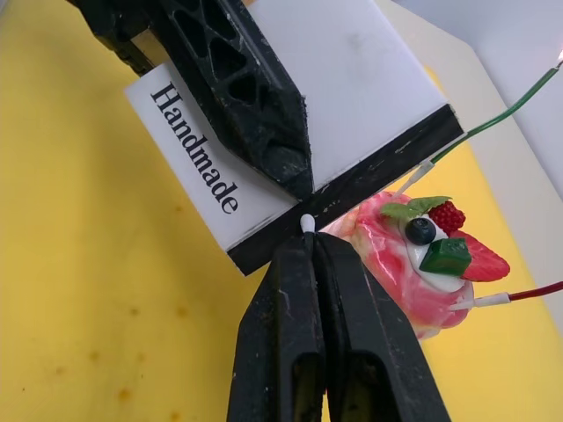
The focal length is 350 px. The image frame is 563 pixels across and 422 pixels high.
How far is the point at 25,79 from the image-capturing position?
7.71 inches

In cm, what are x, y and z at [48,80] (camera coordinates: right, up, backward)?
(-14.1, 7.7, -20.2)

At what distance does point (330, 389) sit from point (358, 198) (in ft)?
0.196

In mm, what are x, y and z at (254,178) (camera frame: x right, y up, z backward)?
(-9, 10, -111)

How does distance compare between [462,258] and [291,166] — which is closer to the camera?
[291,166]

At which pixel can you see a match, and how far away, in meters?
(307, 222), 0.108 meters

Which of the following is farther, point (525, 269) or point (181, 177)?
point (525, 269)

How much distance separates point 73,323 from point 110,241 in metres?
0.043

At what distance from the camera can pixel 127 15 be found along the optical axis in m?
0.105

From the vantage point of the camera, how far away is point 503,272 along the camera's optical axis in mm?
185

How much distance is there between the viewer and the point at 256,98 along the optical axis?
10.1cm

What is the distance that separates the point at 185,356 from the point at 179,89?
5.03 inches

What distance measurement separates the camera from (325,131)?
10.7cm

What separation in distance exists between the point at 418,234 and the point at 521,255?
279 millimetres

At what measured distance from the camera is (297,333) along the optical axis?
61 millimetres

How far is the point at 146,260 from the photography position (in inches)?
7.13

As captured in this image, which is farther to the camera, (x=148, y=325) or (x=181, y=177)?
(x=148, y=325)

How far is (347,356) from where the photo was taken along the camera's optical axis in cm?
6.0
